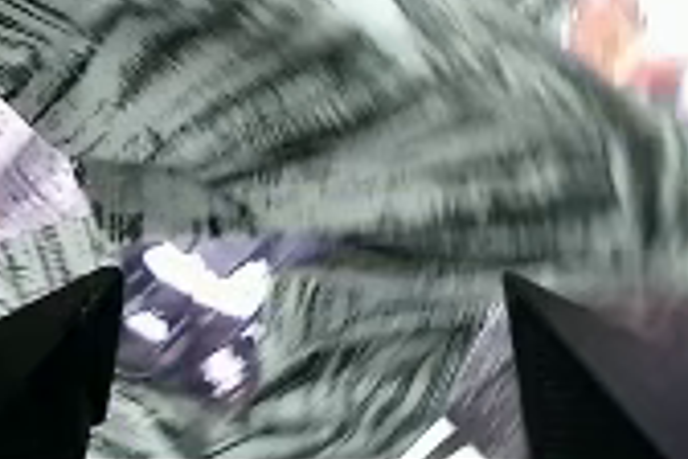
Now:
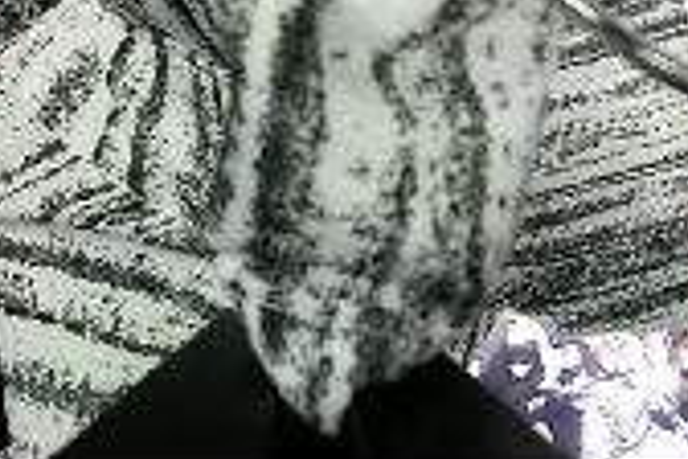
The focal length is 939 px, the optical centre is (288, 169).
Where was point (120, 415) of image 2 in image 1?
on the gripper
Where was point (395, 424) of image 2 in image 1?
on the gripper
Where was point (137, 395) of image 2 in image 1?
on the gripper
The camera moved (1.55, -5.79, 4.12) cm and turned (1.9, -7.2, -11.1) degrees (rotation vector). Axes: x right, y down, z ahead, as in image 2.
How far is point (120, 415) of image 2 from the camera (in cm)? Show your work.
Match in image 1: it moves with the camera, so can't triangulate
Estimated depth ≈ 10.2 cm
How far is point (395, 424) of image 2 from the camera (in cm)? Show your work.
Match in image 1: it moves with the camera, so can't triangulate
Estimated depth ≈ 9.8 cm
